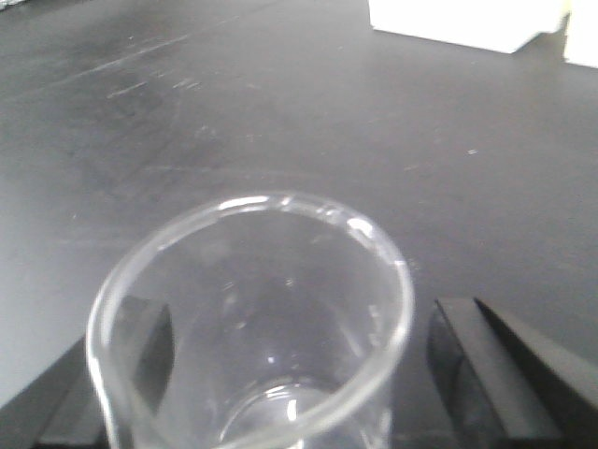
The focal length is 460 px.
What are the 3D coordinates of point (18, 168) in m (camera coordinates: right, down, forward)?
(-0.172, -0.025, 0.287)

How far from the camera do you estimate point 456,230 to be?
202 millimetres

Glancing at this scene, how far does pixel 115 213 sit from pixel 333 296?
0.146 m

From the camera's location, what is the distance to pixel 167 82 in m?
0.367

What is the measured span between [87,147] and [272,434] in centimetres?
23.6

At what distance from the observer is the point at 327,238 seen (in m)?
0.148

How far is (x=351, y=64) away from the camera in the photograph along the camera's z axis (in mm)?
355

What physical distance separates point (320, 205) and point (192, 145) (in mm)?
110

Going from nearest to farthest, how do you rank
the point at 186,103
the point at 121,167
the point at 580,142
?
the point at 580,142 → the point at 121,167 → the point at 186,103

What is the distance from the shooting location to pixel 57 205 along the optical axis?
252 mm

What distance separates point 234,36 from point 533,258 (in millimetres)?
345

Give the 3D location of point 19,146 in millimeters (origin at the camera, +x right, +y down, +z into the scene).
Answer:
(-185, -42, 310)

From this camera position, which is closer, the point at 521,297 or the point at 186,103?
the point at 521,297

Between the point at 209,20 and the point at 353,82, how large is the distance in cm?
22.8

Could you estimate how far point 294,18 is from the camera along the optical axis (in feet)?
1.504

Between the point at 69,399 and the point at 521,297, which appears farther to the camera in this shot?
the point at 521,297

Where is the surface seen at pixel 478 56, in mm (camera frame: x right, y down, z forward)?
(131, -111, 338)

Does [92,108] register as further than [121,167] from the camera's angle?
Yes

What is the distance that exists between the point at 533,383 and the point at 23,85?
44.0 centimetres

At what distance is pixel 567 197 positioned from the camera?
0.689 feet

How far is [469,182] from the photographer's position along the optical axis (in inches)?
8.92

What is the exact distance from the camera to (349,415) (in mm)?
129

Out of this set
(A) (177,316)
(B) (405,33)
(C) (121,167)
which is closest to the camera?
(A) (177,316)
